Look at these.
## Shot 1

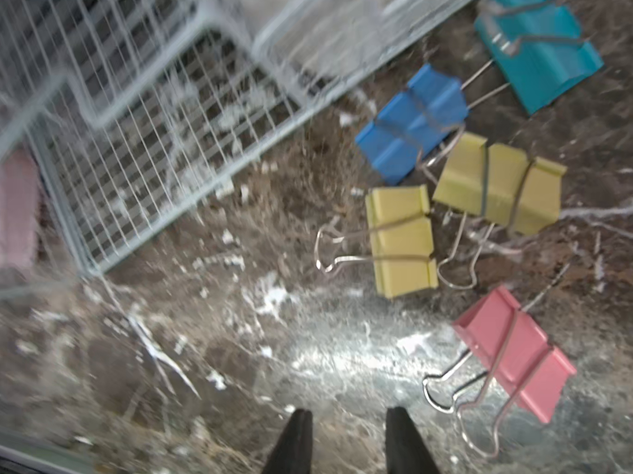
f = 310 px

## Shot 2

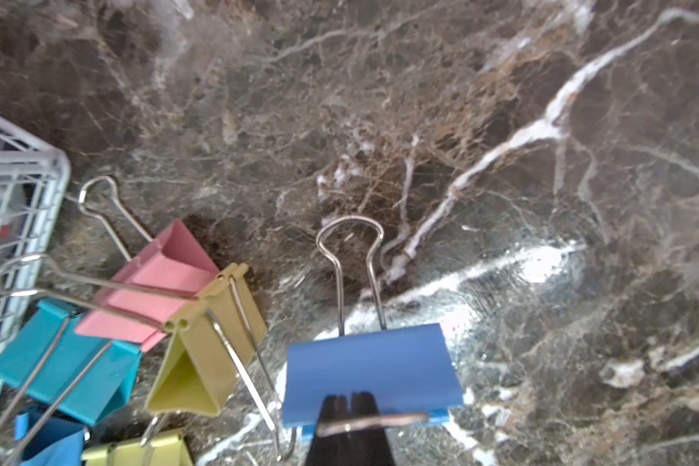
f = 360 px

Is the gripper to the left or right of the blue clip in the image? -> Right.
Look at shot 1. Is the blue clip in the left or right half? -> Right.
